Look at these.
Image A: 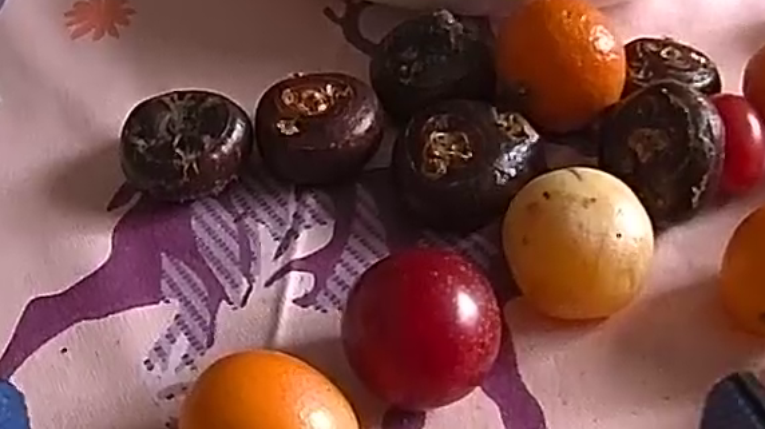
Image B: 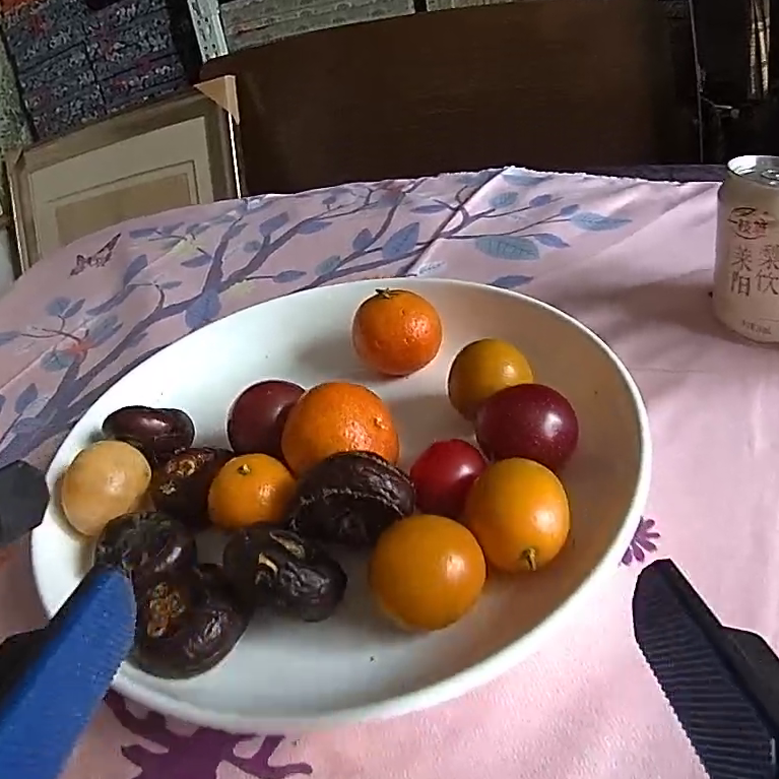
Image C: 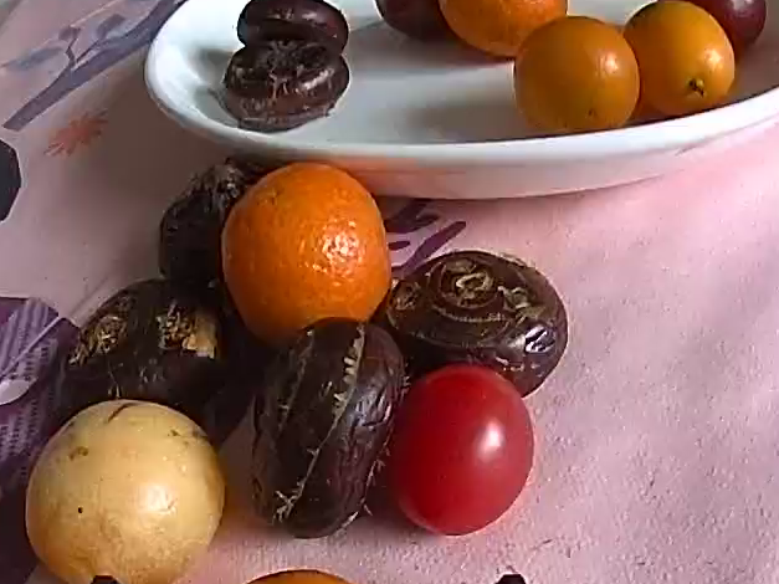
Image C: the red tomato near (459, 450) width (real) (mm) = 27
